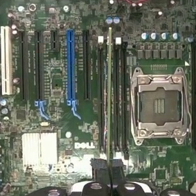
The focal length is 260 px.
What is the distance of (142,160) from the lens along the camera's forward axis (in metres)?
0.346

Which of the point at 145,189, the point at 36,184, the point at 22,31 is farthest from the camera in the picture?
the point at 36,184

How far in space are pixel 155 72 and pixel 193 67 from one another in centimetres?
5.2

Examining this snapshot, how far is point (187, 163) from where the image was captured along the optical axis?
349mm

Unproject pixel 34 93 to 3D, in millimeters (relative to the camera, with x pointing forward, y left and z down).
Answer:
(333, 83, -6)

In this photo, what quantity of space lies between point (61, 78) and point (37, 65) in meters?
0.035

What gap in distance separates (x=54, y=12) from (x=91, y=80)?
0.100 meters

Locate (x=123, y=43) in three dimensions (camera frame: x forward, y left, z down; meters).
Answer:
(0.323, -0.032, -0.069)

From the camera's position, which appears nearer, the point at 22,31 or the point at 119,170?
the point at 119,170

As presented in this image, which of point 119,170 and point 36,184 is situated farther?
point 36,184

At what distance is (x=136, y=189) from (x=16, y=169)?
0.267 m

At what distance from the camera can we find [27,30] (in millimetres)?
328

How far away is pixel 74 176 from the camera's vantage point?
0.343 meters

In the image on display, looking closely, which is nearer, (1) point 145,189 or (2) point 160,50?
(1) point 145,189

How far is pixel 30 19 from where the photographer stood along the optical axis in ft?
1.075

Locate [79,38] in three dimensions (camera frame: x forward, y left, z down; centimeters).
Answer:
(33.2, 2.4, -7.8)

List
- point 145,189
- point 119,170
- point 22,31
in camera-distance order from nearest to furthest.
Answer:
point 145,189 → point 119,170 → point 22,31

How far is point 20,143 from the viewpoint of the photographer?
337 mm

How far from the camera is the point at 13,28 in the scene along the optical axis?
31.7 cm

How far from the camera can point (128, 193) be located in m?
0.105

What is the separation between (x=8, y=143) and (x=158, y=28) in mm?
249

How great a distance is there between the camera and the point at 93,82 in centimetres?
33.6

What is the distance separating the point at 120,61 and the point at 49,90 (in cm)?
10.1
